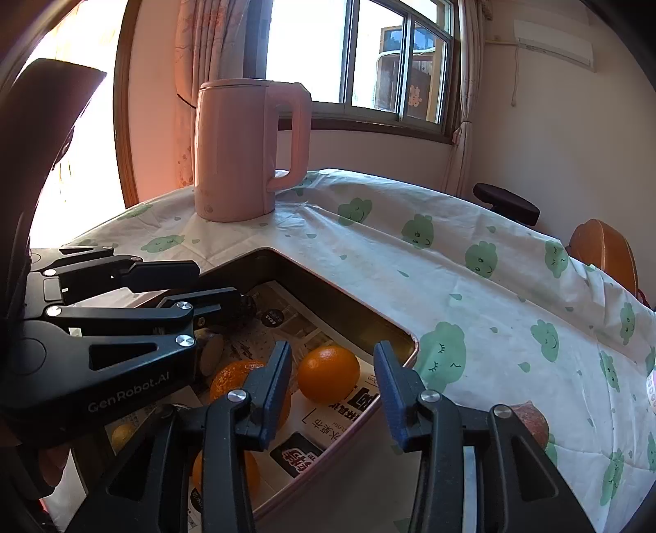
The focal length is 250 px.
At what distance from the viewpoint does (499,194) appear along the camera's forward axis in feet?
5.090

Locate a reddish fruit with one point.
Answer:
(531,422)

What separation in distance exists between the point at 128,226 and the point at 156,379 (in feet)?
1.212

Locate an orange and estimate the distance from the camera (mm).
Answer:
[328,373], 116 mm

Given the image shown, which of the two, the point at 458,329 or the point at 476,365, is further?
the point at 458,329

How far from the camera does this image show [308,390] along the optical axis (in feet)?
0.394

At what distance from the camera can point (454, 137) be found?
5.647 feet

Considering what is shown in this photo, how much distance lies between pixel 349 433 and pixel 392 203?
1.013 ft

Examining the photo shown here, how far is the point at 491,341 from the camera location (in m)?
0.191

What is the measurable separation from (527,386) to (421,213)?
0.250m

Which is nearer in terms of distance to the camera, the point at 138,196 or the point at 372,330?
the point at 372,330

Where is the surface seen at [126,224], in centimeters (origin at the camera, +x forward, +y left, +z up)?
(29.3, 32.2, 9.2)

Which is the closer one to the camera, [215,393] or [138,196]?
[215,393]

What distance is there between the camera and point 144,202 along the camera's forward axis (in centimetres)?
34.5

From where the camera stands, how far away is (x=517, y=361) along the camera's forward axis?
17.2 cm

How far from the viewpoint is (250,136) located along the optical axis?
28.8 cm

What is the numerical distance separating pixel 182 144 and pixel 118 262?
886mm

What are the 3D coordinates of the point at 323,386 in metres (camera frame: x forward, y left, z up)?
(0.116, 0.004, -0.050)

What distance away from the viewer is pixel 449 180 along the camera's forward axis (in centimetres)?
194.0
